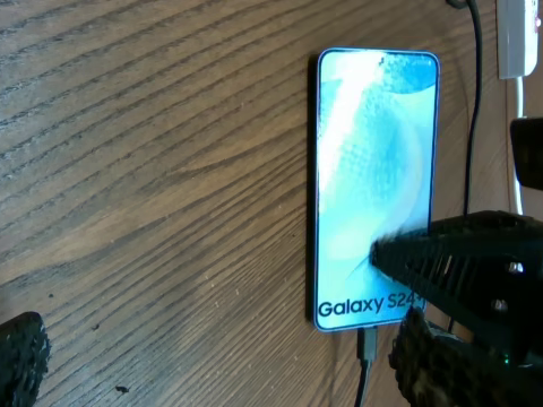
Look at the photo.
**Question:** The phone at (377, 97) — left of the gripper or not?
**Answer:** No

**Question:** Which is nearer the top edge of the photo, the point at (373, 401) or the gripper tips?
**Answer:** The gripper tips

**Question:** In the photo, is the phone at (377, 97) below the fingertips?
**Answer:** No

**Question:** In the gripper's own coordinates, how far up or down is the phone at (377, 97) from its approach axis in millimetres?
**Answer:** 36 mm up

